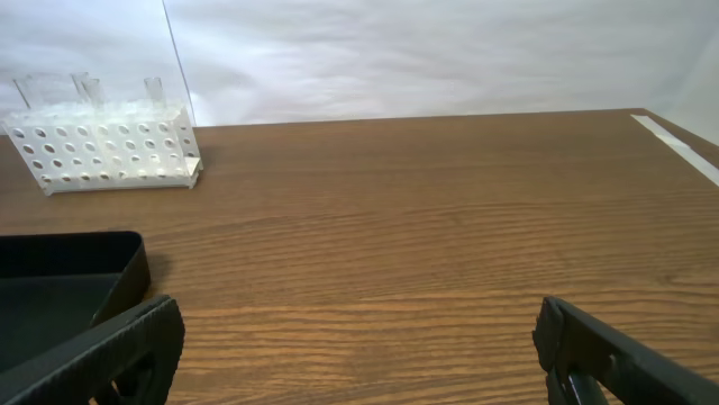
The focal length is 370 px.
the tray located at column 67, row 239 lateral side relative to the gripper = left
the tray located at column 67, row 239 forward separation from the fingertips along the tool axis = 18.2 centimetres
